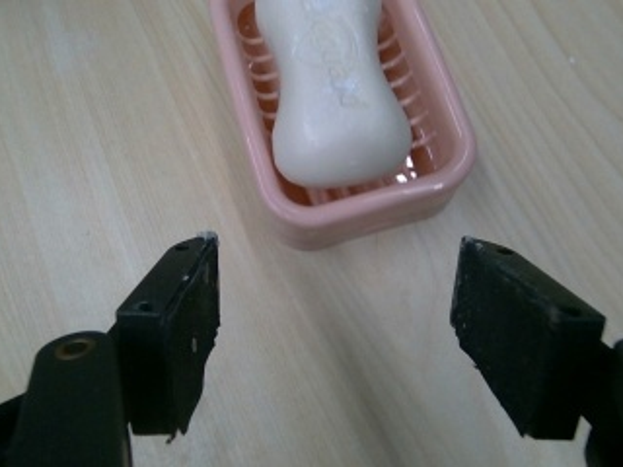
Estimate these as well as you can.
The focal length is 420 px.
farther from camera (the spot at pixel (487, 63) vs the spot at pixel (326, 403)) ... the spot at pixel (487, 63)
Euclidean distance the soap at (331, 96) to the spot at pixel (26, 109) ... 6.2 inches
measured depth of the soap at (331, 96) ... 5.7 inches
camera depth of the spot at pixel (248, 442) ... 6.5 inches
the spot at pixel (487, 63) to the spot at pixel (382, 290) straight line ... 4.8 inches
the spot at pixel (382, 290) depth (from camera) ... 7.1 inches
